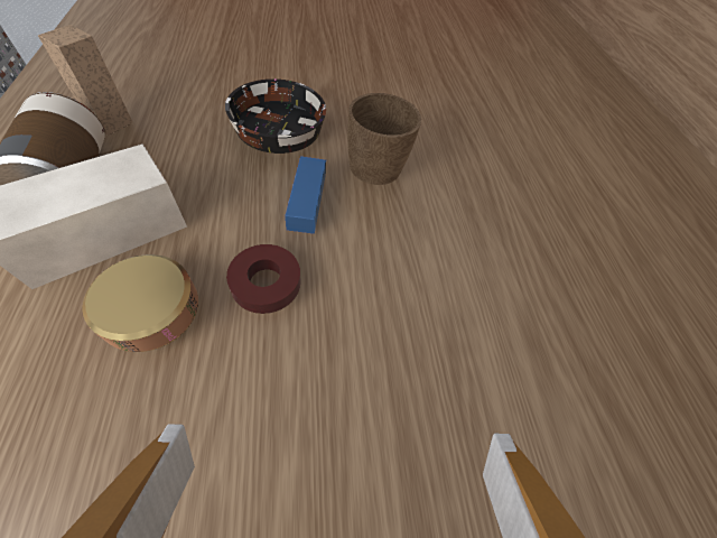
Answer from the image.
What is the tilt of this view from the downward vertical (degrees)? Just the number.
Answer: 34
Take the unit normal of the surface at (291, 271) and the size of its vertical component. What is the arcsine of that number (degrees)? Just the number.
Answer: 90
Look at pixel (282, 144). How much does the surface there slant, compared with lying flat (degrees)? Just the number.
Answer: 76
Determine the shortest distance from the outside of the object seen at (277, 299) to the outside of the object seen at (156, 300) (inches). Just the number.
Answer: 1.2
